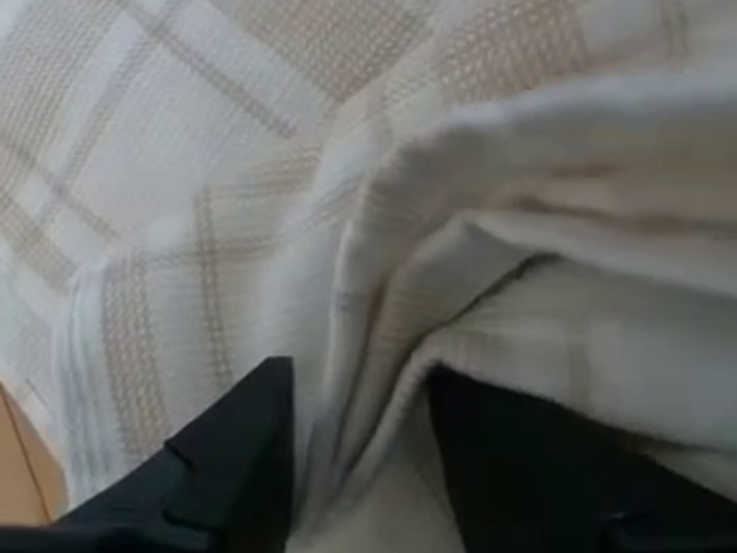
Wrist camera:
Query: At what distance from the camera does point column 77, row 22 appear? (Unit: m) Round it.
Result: 0.14
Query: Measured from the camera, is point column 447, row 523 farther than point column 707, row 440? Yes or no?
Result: Yes.
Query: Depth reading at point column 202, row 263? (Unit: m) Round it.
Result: 0.12
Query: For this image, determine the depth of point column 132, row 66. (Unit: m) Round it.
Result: 0.14
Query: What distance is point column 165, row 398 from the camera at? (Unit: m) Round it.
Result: 0.12
